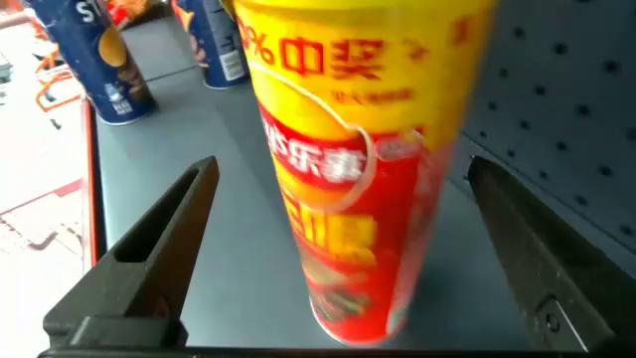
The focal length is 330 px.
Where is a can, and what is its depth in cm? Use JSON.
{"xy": [76, 21], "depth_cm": 30.7}
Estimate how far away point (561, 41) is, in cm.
18.1
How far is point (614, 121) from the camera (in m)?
0.168
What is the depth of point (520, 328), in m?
0.207
